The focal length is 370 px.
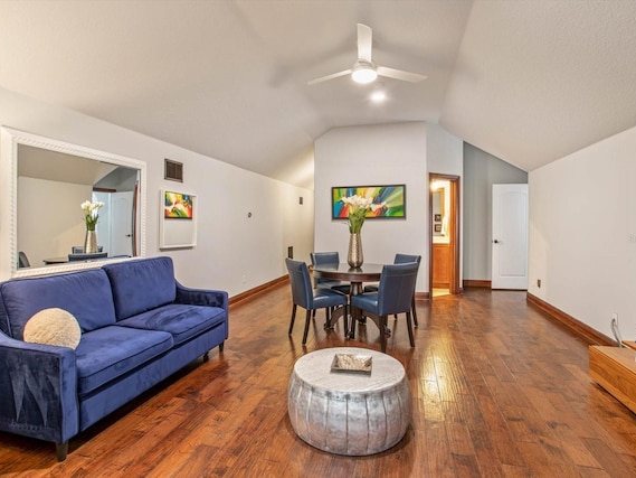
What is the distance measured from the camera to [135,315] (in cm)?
298

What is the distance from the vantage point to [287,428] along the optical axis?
2162 mm

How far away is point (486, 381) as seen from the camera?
9.28 feet

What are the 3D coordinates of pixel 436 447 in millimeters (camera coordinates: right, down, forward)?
(639, 1122, 1984)

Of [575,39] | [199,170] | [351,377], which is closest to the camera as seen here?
[351,377]

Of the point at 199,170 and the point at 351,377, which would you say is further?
the point at 199,170

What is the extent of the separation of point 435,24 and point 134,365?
11.4 ft

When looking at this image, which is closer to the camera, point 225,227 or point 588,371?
point 588,371

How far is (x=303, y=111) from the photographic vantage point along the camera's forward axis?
16.9 ft

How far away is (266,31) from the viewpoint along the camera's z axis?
10.3 feet

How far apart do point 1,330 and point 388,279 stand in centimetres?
282

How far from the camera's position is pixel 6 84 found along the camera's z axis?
7.94ft

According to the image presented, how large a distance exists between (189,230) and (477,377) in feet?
11.4

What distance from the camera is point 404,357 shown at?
3.36 metres

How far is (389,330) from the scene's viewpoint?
4.13 metres

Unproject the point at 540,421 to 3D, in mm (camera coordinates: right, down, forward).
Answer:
(1347, 1104, 2236)

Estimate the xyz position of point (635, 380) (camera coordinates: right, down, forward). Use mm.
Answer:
(1943, 862, 2268)

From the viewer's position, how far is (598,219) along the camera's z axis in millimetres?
3758

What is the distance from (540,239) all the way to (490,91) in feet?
8.27

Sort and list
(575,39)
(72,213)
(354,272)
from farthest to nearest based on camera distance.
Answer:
(354,272) → (72,213) → (575,39)

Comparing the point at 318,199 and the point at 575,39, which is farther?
the point at 318,199

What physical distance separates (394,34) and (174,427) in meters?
3.51

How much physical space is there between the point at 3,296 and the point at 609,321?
16.1ft
